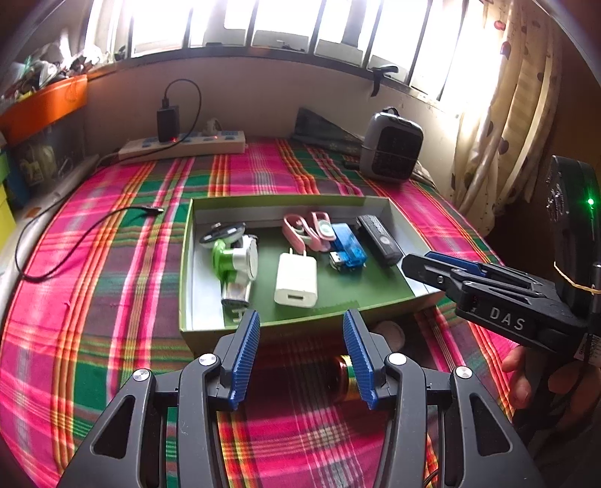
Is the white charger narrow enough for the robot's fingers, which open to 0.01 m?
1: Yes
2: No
2
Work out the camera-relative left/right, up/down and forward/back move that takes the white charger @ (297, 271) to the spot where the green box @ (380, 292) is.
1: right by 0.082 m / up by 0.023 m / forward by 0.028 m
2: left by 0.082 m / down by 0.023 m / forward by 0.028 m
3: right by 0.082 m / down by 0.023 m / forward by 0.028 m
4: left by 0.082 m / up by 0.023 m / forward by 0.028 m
3
